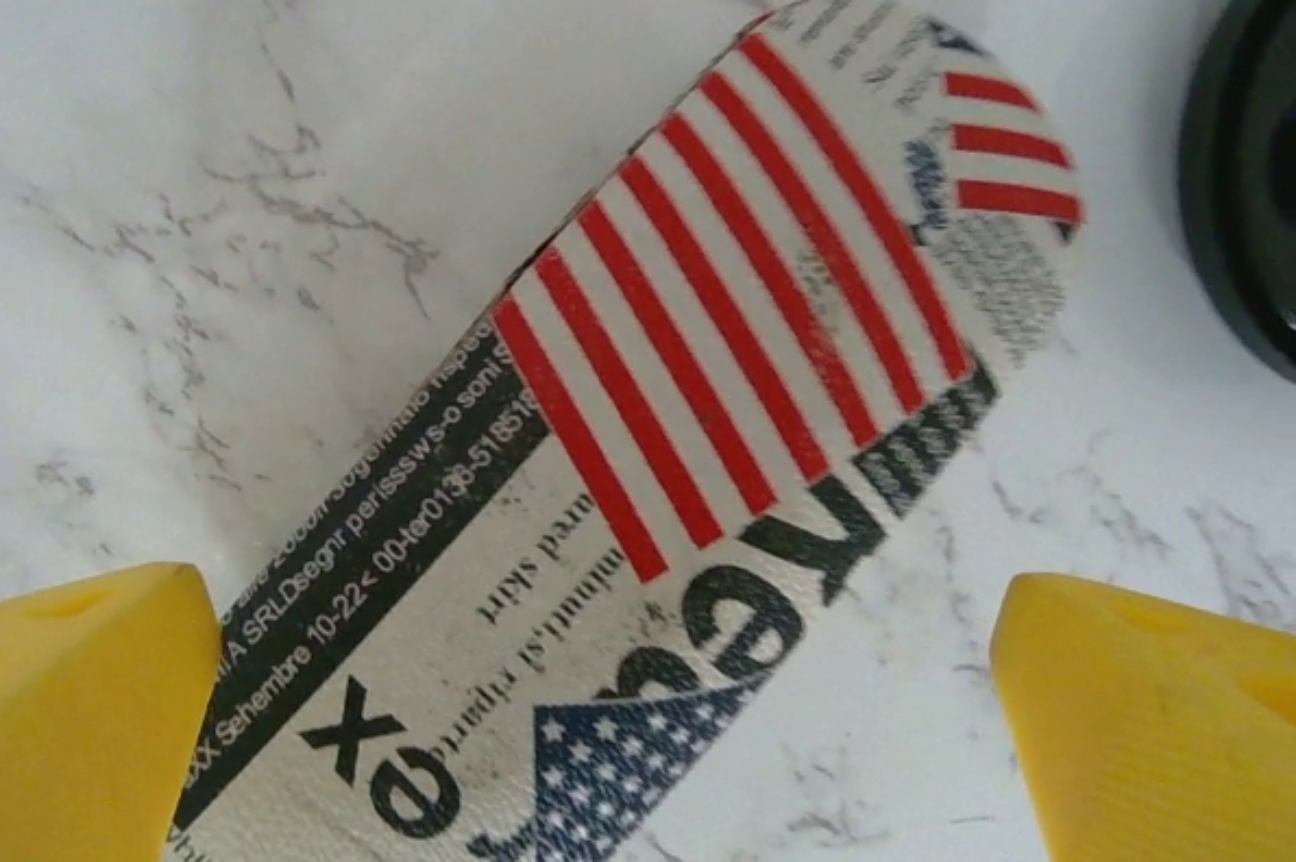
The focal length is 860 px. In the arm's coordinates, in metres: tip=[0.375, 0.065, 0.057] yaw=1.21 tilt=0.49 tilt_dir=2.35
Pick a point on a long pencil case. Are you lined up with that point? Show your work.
Long pencil case: pixel (730, 482)
Where the gripper would land: (596, 599)
Offset right in the picture ≈ 0.016 m
Offset up in the picture ≈ 0.014 m
Picture right, in the arm's axes = (cos(yaw), sin(yaw)) = (cos(1.21), sin(1.21)) = (0.353, 0.936)
Picture up, in the arm's axes = (-sin(yaw), cos(yaw)) = (-0.936, 0.353)
Move = offset right · picture right + offset up · picture up = 0.016 · (0.353, 0.936) + 0.014 · (-0.936, 0.353) = (-0.007, 0.020) m
Target = tip + move = (0.375, 0.065) + (-0.007, 0.020) = (0.368, 0.085) m
Length of the move = √((-0.007)² + 0.020²) = 0.021 m
Lined up (within 0.02 m)? 0.021 ≥ 0.02, so no
